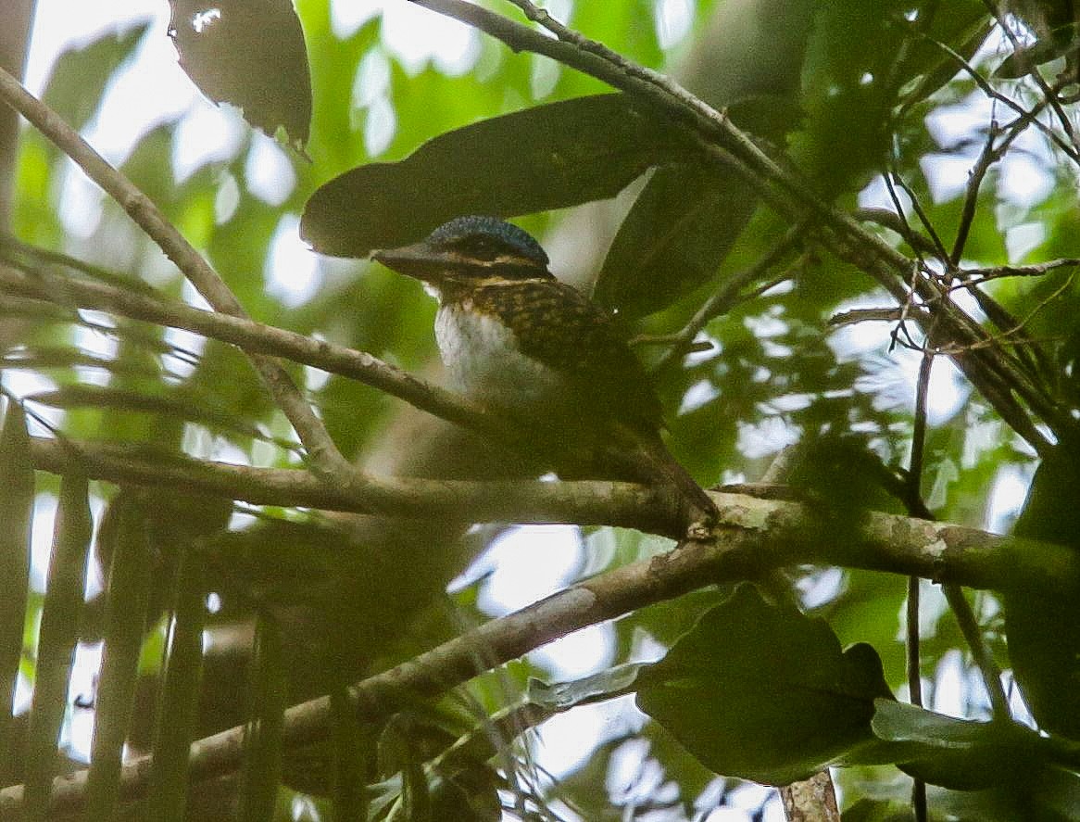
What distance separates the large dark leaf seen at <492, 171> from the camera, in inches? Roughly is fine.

Seen from the camera, the large dark leaf seen at <492, 171> lies at a depth of 28 in.

